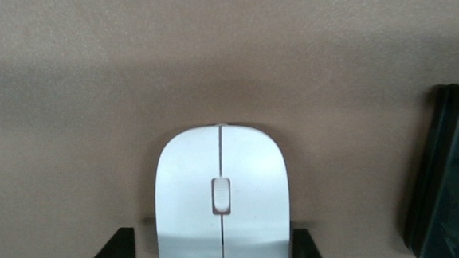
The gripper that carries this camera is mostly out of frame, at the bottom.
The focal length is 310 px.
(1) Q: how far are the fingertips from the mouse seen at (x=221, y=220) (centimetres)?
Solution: 4.7 centimetres
